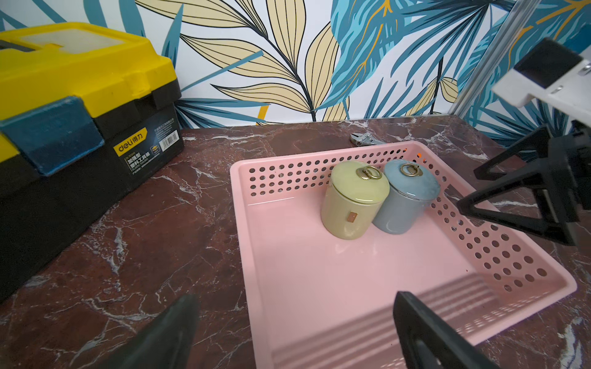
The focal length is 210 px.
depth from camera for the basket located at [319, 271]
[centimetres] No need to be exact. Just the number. 28
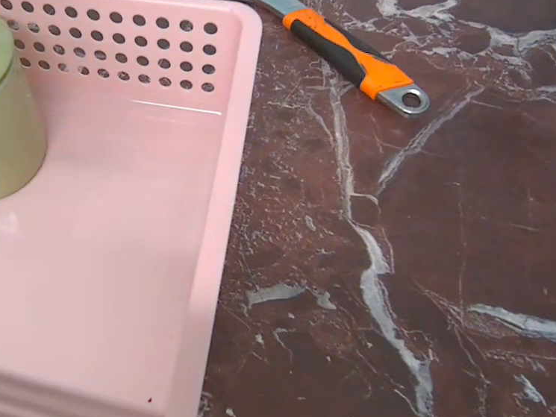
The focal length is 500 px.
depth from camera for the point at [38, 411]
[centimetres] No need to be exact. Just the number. 24
